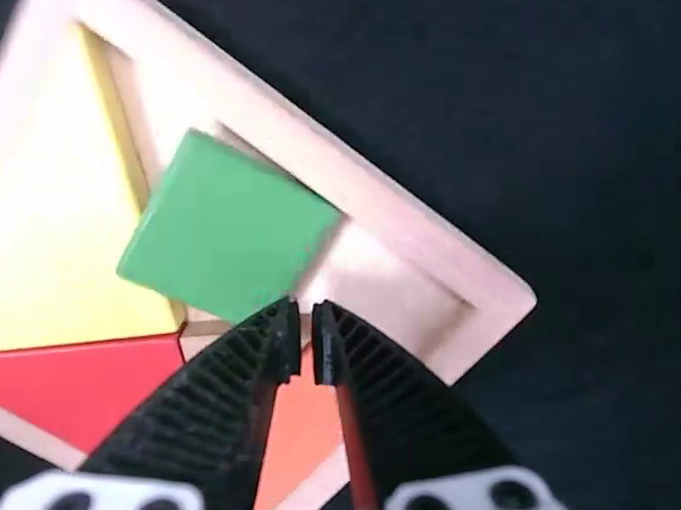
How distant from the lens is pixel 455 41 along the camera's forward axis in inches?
4.38

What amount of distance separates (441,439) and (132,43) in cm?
9.6

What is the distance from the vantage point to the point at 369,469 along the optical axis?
84 millimetres

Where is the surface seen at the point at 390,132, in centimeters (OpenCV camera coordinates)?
(1.1, -2.7, 11.9)

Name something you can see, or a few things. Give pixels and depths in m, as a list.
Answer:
- green square (227, 229): 0.123 m
- yellow triangle (48, 253): 0.131 m

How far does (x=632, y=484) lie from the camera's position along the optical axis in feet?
0.527

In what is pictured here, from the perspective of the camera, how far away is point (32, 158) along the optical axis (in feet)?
0.397

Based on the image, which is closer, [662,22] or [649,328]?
[662,22]

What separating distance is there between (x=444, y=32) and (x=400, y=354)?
6.6 centimetres

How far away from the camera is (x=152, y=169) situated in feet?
0.410

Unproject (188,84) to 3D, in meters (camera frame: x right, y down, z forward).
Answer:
(-0.032, -0.036, 0.114)

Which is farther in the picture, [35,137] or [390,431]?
[35,137]

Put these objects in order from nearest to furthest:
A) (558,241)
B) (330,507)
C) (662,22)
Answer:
(662,22)
(558,241)
(330,507)

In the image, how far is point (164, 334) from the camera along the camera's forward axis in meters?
0.140

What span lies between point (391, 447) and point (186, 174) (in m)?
0.070

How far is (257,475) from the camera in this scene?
97 millimetres

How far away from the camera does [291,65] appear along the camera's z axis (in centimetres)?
11.4

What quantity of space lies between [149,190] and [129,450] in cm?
6.3
